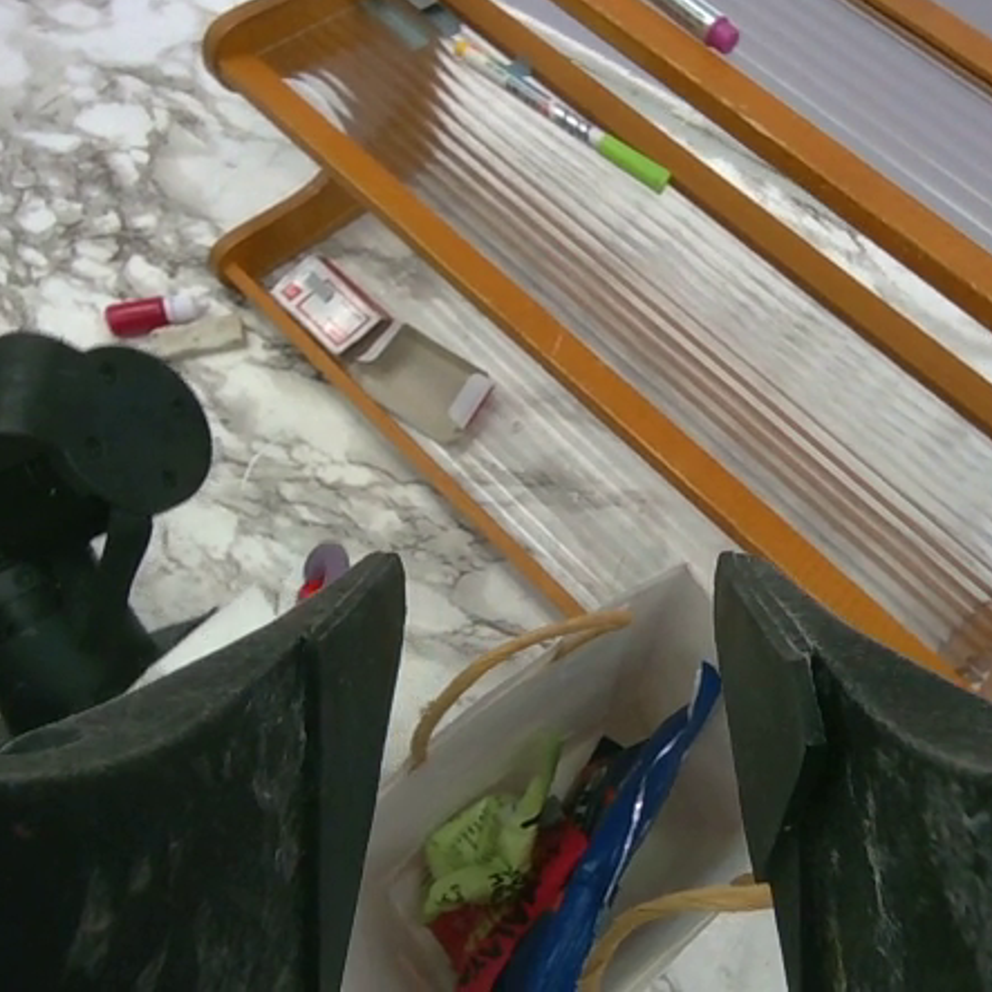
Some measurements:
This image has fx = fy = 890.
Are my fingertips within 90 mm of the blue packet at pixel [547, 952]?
no

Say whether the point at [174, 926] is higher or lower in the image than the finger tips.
lower

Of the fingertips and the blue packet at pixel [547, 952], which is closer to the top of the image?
the fingertips

